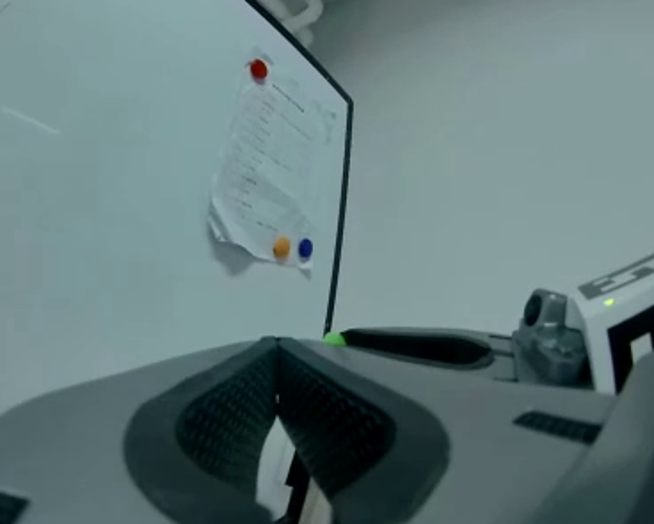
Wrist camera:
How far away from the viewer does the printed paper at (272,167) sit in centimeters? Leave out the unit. 35.1
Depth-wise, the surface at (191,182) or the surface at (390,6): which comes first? surface at (191,182)
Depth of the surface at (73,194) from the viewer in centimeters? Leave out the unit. 15.4
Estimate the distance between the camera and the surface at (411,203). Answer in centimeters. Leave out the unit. 112.5
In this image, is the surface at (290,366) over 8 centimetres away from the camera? Yes
